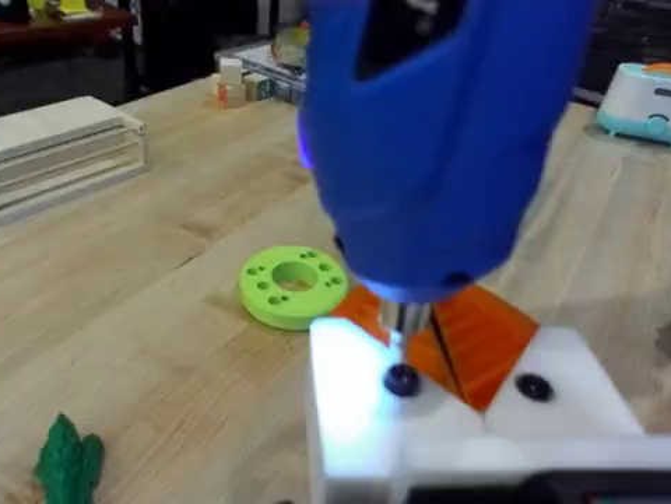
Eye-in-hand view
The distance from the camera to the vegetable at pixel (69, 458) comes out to 259 mm.
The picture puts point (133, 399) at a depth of 320 mm.
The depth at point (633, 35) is 1667 mm.
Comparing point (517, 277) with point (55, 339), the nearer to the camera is point (55, 339).
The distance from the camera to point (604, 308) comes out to 460 mm.
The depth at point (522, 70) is 88 mm.
